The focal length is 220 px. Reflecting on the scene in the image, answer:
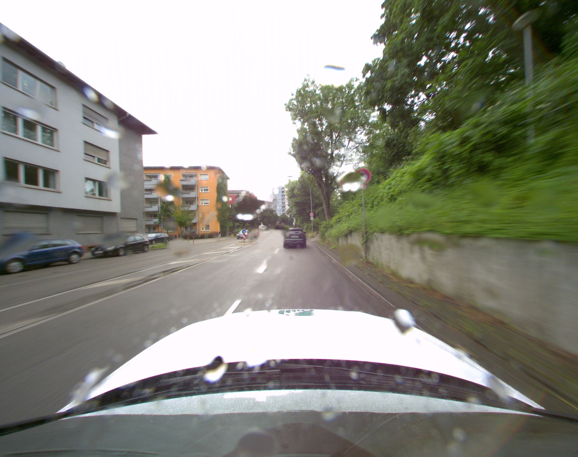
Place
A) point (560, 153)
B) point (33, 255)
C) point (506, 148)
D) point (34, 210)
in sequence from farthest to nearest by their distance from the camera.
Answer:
point (34, 210) → point (33, 255) → point (506, 148) → point (560, 153)

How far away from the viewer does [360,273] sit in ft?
21.6

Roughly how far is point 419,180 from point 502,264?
13.9 ft

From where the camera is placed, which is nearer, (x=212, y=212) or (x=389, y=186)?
(x=389, y=186)

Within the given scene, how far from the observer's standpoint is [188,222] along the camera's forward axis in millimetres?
38545

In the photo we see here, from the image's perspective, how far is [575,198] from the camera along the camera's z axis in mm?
2414

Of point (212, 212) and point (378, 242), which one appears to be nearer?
point (378, 242)

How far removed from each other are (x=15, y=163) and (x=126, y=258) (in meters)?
10.8

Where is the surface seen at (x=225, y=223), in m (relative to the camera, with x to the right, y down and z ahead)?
(-15.95, -0.81, 50.78)

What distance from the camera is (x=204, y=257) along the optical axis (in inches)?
467

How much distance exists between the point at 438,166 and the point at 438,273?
9.79 ft

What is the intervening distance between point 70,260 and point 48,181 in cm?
1017

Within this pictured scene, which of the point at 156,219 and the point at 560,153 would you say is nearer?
the point at 560,153

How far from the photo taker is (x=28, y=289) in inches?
234

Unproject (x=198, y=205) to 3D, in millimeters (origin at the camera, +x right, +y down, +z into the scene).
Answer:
(-20661, -4728, 47178)

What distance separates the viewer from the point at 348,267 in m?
7.59

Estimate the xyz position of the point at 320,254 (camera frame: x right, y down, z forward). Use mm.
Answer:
(1553, 1534, 12209)

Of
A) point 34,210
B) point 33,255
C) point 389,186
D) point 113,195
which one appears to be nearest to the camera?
point 389,186

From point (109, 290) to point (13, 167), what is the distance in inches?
749

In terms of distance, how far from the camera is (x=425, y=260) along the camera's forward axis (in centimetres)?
453

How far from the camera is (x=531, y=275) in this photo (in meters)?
2.50

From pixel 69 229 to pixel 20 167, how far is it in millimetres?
5133

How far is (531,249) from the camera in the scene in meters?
2.50
